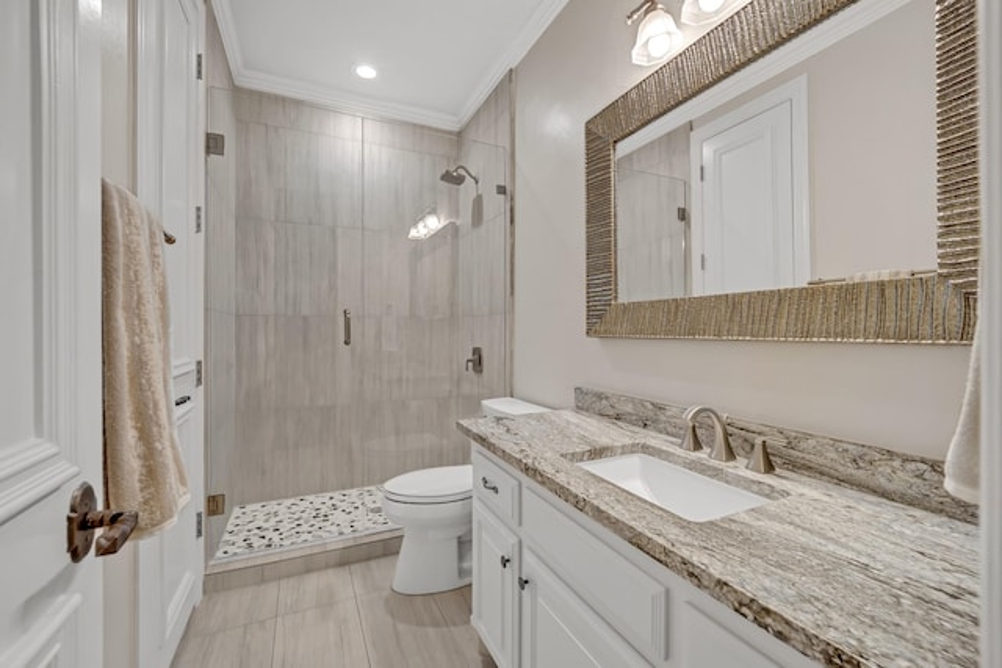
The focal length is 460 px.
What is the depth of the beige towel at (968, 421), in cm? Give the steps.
Edges: (976, 323), (976, 504)
True size ≈ 16.9 cm
Size in pixels = 504 - 323 = 181 px
Depth = focal length * true size / size in pixels = 460 * 16.9 / 181 = 43.0 cm
